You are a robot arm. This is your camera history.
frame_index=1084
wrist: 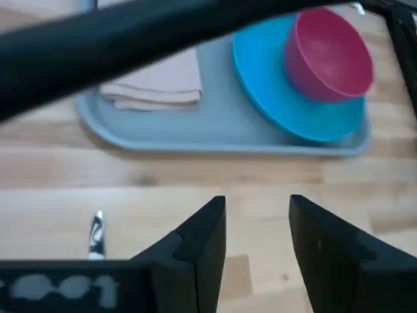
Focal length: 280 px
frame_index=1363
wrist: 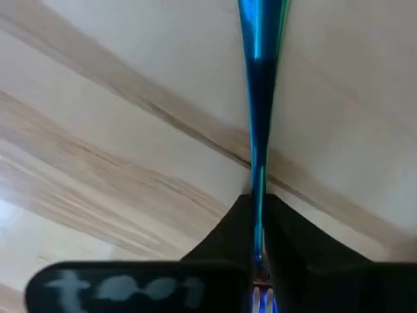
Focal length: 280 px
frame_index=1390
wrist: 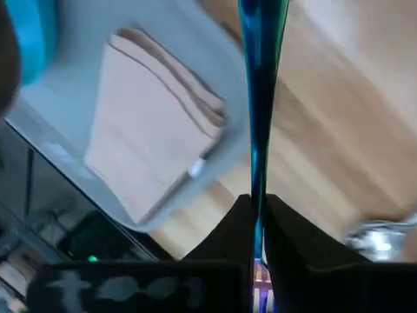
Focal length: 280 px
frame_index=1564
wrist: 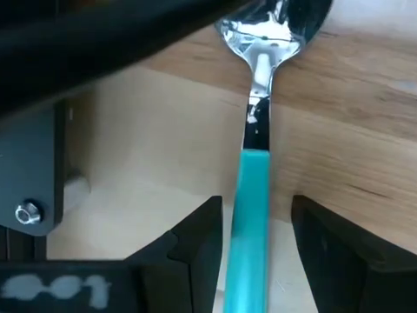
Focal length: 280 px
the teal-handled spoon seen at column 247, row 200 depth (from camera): 4.3 in.
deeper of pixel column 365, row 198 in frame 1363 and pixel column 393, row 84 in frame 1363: Pixel column 365, row 198 in frame 1363.
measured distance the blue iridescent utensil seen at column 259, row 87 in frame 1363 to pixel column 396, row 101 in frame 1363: 1.7 in.
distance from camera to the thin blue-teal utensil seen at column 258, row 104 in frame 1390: 3.4 in.
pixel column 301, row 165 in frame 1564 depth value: 4.6 in.
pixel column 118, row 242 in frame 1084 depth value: 12.4 in.
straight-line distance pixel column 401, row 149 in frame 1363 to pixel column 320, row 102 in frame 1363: 1.3 in.
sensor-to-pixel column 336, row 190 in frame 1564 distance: 4.5 in.
